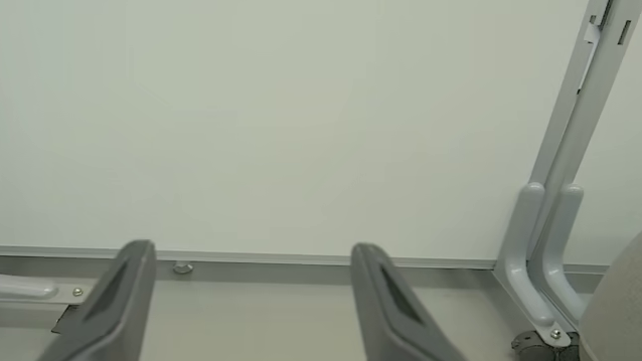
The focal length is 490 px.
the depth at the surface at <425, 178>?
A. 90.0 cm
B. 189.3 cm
A.
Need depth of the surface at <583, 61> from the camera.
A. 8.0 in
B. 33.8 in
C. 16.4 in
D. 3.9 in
B.
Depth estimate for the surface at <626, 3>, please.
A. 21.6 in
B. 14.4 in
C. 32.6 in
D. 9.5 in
C.
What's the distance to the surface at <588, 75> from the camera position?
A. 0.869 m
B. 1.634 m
A.
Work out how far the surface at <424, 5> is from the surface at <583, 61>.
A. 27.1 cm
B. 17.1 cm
A.
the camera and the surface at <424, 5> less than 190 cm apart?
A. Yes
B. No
A.
